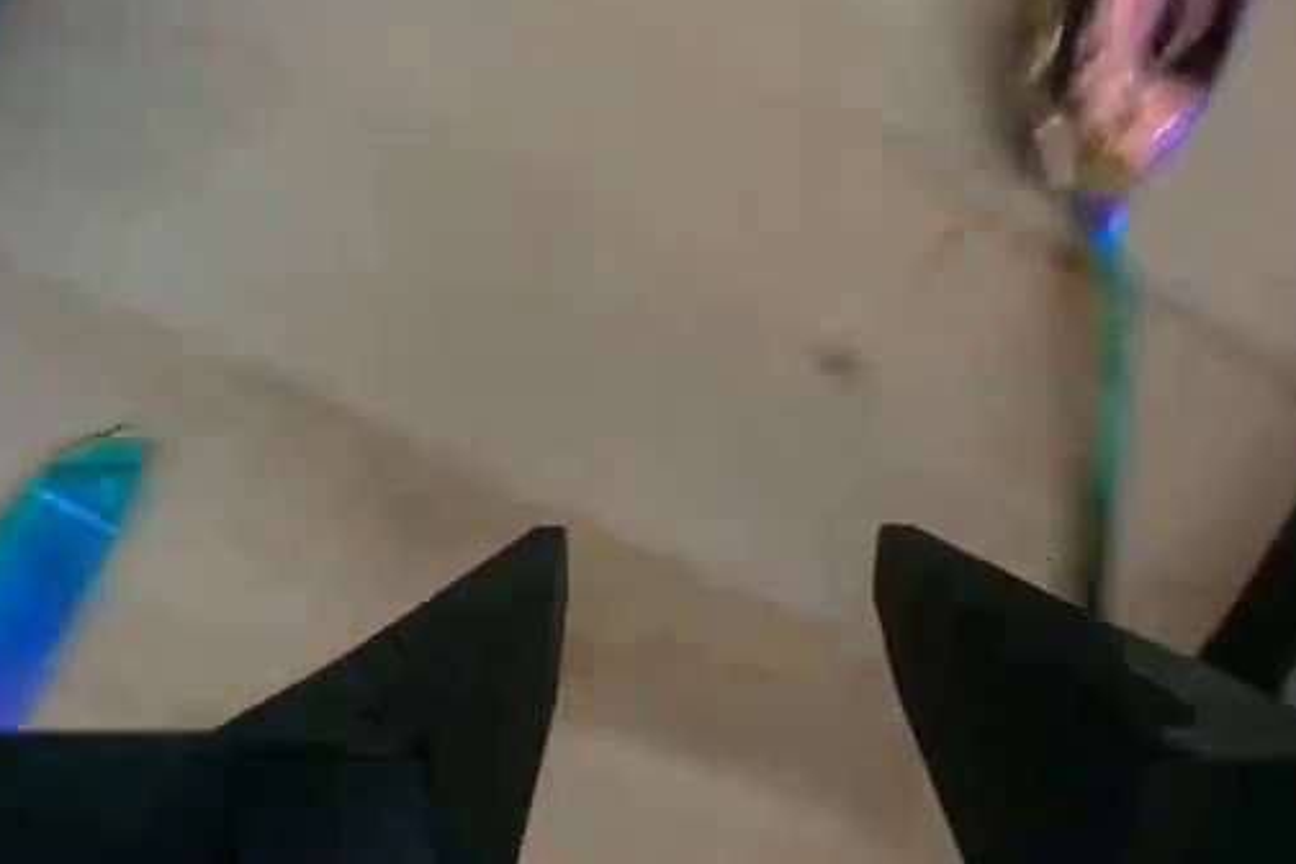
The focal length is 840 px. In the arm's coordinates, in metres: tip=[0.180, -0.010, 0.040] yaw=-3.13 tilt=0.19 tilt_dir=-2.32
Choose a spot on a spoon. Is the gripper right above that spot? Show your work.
Spoon: pixel (1140, 6)
Where the gripper would land: (663, 449)
Gap right in the image ≈ 0.079 m
Gap up in the image ≈ 0.077 m
Image right, in the arm's axes = (cos(yaw), sin(yaw)) = (cos(-3.13), sin(-3.13)) = (-1.000, -0.012)
Image up, in the arm's axes = (-sin(yaw), cos(yaw)) = (0.012, -1.000)
Move = gap right × image right + gap up × image up = 0.079 × (-1.000, -0.012) + 0.077 × (0.012, -1.000) = (-0.078, -0.078) m
New position = tip + move = (0.180, -0.010) + (-0.078, -0.078) = (0.102, -0.088) m
Length of the move = √((-0.078)² + (-0.078)²) = 0.110 m
Lined up (within 0.02 m)? 0.110 ≥ 0.02, so no
